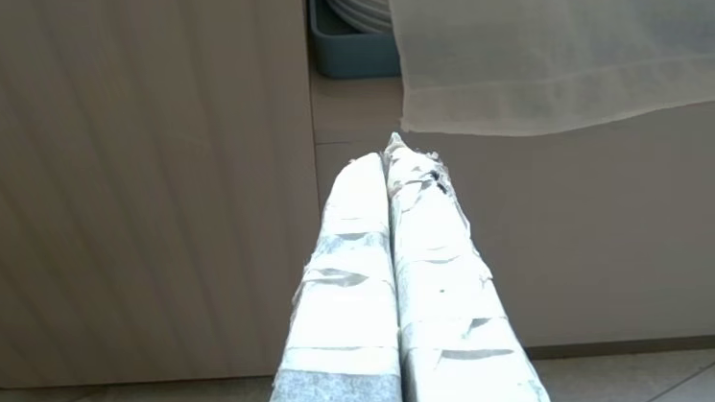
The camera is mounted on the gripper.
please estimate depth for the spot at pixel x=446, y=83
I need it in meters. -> 0.498
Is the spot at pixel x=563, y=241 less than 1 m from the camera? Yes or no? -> Yes
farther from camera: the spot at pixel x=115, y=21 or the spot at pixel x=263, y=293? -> spot at pixel x=263, y=293
